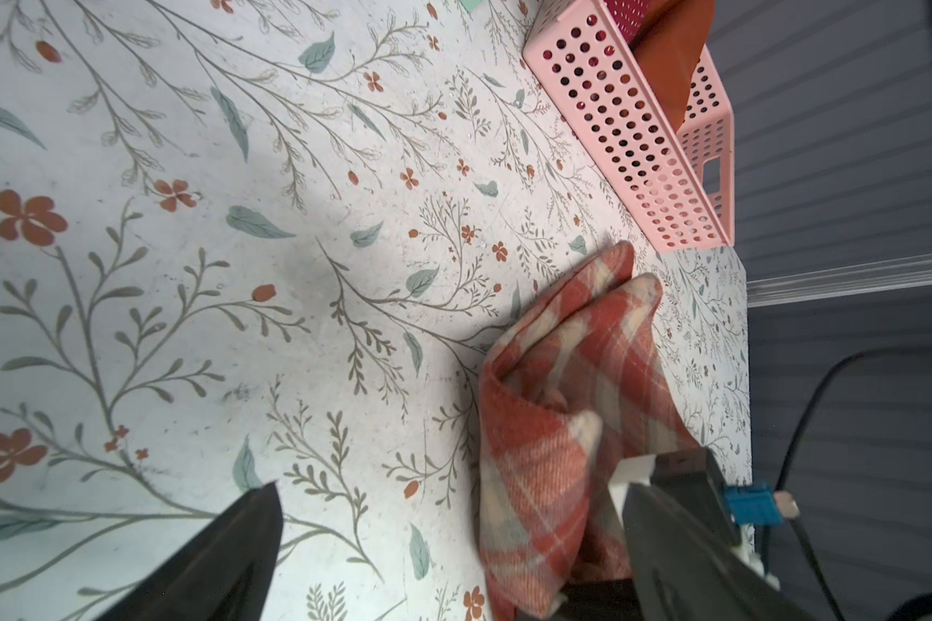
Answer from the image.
[INFO] gap fingertips the pink basket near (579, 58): 15 in
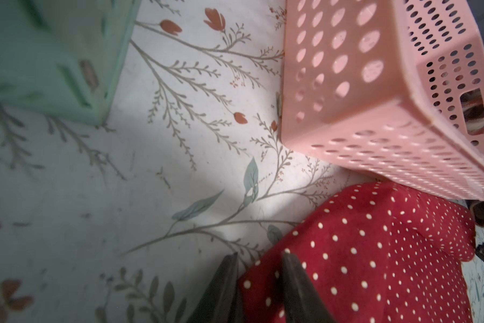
[INFO] gap fingertips the dotted cloth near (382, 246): 3 in
